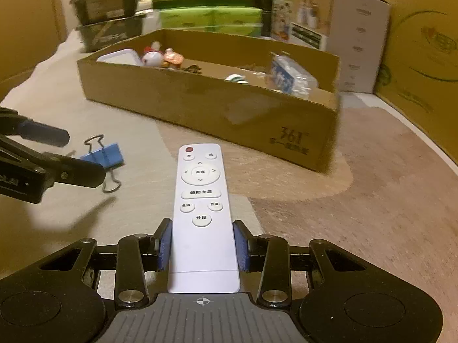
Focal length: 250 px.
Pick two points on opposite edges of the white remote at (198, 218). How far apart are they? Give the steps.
Actual size ≈ 3.4 cm
Endpoints: (172, 218), (231, 218)
Size in pixels = 231 - 172 = 59 px
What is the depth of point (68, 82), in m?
0.41
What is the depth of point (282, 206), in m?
0.19
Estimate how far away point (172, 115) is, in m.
0.27
